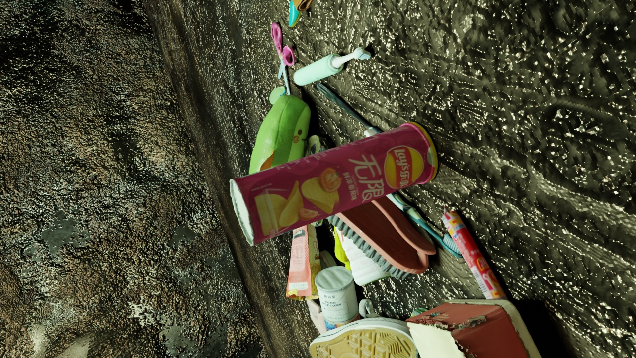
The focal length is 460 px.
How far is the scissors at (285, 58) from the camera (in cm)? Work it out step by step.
Edges: (277, 23), (288, 95)
Physical size parallel to the image plane ≈ 12.9 cm
Apparent size = √((288 - 277)² + (95 - 23)²) = 73 px
Depth = focal length · physical size / apparent size = 460 · 12.9 / 73 = 81.3 cm
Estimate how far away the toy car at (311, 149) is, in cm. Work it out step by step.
Edges: (319, 137), (314, 226)
Physical size parallel to the image plane ≈ 14.9 cm
Apparent size = √((319 - 314)² + (226 - 137)²) = 89 px
Depth = focal length · physical size / apparent size = 460 · 14.9 / 89 = 77.0 cm
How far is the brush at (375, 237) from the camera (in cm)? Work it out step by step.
Edges: (355, 207), (424, 272)
Physical size parallel to the image plane ≈ 11.7 cm
Apparent size = √((424 - 355)² + (272 - 207)²) = 95 px
Depth = focal length · physical size / apparent size = 460 · 11.7 / 95 = 56.7 cm
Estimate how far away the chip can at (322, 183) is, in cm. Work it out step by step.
Edges: (235, 213), (433, 142)
Physical size parallel to the image plane ≈ 22.0 cm
Apparent size = √((433 - 235)² + (213 - 142)²) = 210 px
Depth = focal length · physical size / apparent size = 460 · 22.0 / 210 = 48.2 cm
